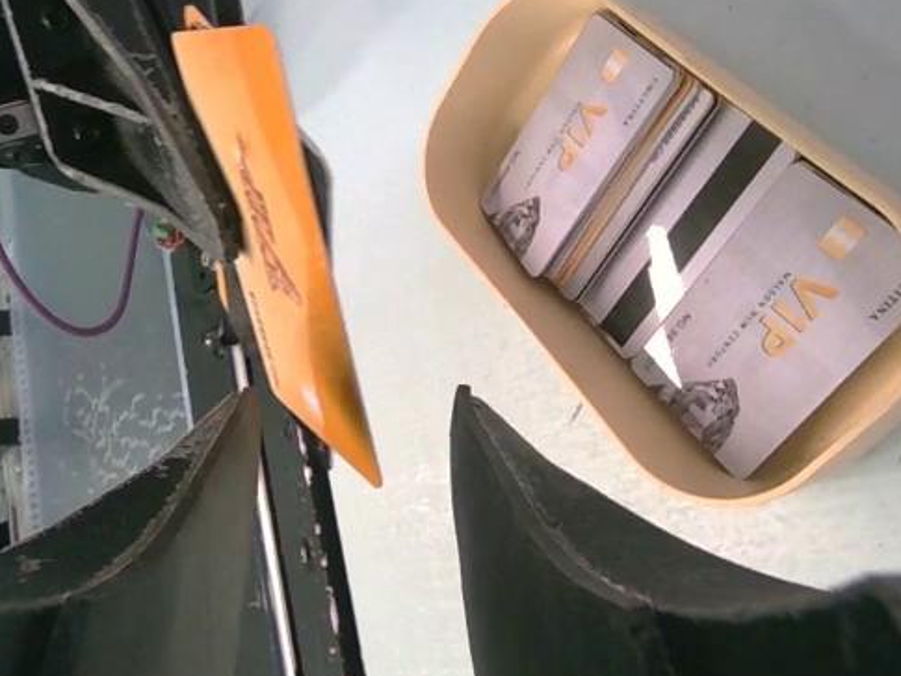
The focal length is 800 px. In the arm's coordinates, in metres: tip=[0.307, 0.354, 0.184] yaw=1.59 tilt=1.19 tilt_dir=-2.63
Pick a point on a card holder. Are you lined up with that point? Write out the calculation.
Card holder: at (521, 43)
Going straight down, the gripper lands at: (737, 394)
Offset right in the picture ≈ -0.073 m
Offset up in the picture ≈ 0.133 m
Picture right, in the arm's axes = (cos(yaw), sin(yaw)) = (cos(1.59), sin(1.59)) = (-0.019, 1.000)
Picture up, in the arm's axes = (-sin(yaw), cos(yaw)) = (-1.000, -0.019)
Move = offset right · picture right + offset up · picture up = -0.073 · (-0.019, 1.000) + 0.133 · (-1.000, -0.019) = (-0.132, -0.076) m
Target = tip + move = (0.307, 0.354) + (-0.132, -0.076) = (0.175, 0.278) m
Length of the move = √((-0.132)² + (-0.076)²) = 0.152 m
Lined up (within 0.02 m)? 0.152 ≥ 0.02, so no
